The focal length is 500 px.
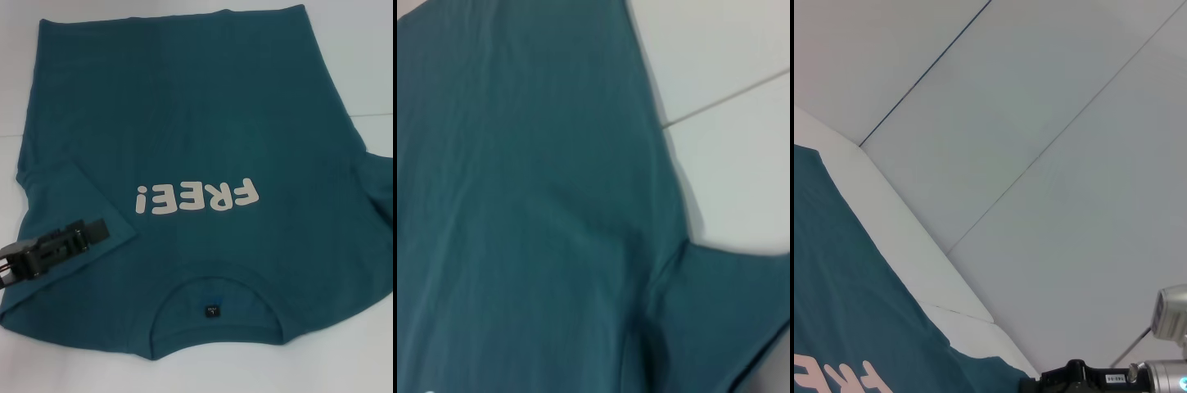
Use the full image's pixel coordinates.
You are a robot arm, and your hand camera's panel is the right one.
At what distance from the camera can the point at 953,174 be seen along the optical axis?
1.07m

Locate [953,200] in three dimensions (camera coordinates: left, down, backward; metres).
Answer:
(0.077, 0.008, -1.049)

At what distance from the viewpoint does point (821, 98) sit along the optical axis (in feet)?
3.45

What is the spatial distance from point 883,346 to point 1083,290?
0.47m

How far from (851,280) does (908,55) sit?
68.8 cm

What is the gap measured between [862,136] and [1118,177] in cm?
60.6

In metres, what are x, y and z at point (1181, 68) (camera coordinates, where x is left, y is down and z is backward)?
(-0.346, -0.231, -0.922)

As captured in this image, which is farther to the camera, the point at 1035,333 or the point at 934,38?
the point at 934,38

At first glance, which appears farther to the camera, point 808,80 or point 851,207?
point 808,80

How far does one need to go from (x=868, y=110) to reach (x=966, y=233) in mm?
379

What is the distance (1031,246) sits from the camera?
0.95 metres

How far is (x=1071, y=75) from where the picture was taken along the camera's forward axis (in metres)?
1.01

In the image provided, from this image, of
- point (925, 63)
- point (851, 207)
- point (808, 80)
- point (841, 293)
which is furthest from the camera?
point (925, 63)

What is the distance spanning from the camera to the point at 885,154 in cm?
115.8

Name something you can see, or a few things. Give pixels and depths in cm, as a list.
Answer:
- shirt [805,285]: 47.5 cm

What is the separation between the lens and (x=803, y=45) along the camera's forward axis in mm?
959

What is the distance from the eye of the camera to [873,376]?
443 mm

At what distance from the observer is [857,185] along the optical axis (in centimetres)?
90.9
